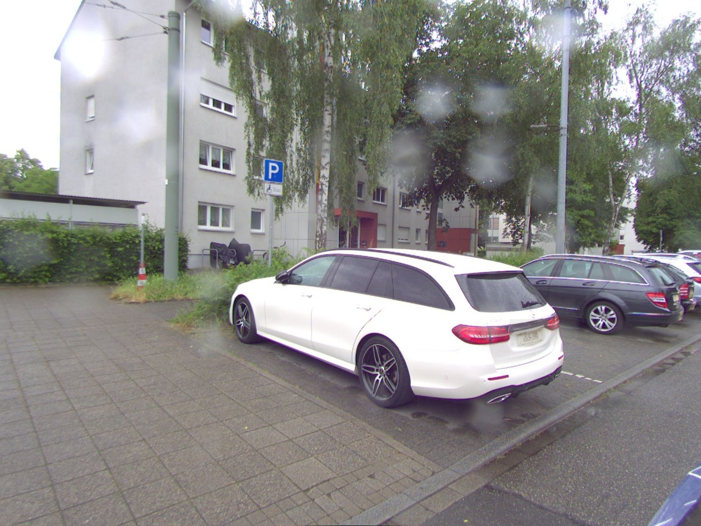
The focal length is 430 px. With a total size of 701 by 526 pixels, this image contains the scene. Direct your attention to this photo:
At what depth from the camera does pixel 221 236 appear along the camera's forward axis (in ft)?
66.7

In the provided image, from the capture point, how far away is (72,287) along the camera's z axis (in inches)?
441

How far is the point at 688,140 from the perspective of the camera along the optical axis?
96.2 ft

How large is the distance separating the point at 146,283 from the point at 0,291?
3342 millimetres

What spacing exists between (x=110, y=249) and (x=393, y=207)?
2375cm

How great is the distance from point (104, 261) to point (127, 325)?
632 centimetres

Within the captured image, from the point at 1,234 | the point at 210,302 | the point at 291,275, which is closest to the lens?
the point at 291,275

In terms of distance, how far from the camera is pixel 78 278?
12.0m

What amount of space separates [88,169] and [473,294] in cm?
2454

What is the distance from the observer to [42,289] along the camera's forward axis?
415 inches

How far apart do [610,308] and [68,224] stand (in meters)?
14.0

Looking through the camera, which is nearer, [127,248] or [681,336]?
[681,336]

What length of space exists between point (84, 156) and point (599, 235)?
4899cm

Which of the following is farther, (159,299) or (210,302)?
(159,299)

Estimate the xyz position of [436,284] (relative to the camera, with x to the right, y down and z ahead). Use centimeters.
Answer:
(81, 20, 411)

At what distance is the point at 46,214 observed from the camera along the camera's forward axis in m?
11.9

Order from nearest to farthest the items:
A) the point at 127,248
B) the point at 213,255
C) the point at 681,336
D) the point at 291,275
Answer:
1. the point at 291,275
2. the point at 681,336
3. the point at 127,248
4. the point at 213,255

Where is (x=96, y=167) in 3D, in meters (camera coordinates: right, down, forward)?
(-12.76, -4.64, 21.89)

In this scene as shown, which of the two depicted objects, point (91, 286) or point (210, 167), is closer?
point (91, 286)

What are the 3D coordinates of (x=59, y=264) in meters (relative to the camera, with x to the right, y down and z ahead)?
(-7.78, 0.05, 11.68)

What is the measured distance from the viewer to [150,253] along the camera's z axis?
43.4 ft

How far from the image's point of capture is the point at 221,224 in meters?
20.5

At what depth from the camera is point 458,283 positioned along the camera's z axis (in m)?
3.95
